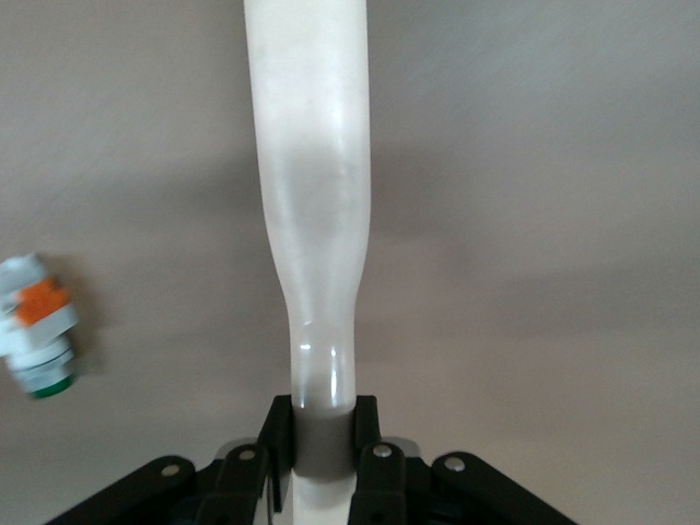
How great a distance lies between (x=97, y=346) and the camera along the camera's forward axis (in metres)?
0.26

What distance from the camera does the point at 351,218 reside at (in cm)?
15.0

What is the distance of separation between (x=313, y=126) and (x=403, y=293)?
116mm

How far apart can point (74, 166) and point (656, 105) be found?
11.28 inches

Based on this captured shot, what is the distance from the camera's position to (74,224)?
23.4 centimetres

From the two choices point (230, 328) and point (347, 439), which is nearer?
point (347, 439)

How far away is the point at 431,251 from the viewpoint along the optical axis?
0.22 metres

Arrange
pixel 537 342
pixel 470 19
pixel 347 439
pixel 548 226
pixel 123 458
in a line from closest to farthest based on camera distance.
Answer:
pixel 347 439 < pixel 470 19 < pixel 548 226 < pixel 537 342 < pixel 123 458

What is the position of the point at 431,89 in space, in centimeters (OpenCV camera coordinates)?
(3.6, -8.1, 19.4)

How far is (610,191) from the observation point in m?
0.20

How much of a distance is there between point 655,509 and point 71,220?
38.8cm

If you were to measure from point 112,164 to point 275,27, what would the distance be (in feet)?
0.44

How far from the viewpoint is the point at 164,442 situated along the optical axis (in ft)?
0.92

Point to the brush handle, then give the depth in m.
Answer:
(311, 220), 0.147 m

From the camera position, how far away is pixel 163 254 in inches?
9.25

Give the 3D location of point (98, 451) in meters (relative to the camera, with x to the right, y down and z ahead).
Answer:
(-0.175, 0.129, 0.288)

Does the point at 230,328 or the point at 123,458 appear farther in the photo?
the point at 123,458

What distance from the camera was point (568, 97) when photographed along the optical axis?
0.19m
